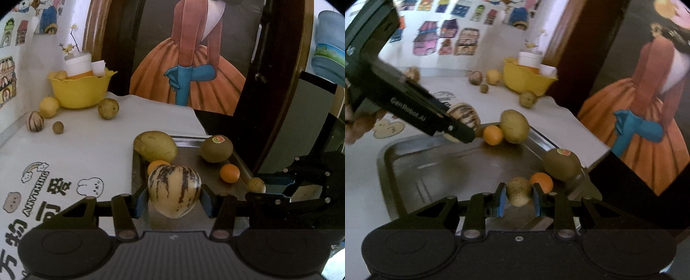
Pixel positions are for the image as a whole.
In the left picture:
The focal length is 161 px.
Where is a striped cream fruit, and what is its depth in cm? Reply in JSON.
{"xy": [174, 191], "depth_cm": 12.9}
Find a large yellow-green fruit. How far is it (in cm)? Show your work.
Pixel: (155, 146)
Edges: (133, 146), (177, 147)
Size in the image = √((177 - 133)² + (147 - 146)²) = 44 px
Real size ≈ 7.0 cm
Distance = focal length · real size / size in the image = 161 · 7.0 / 44 = 25.6 cm
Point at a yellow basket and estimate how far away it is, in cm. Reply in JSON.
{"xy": [80, 91], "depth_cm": 33.6}
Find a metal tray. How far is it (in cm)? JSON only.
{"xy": [239, 160], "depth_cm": 29.4}
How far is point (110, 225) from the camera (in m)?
0.159
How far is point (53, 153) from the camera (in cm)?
22.9
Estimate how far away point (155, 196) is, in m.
0.134
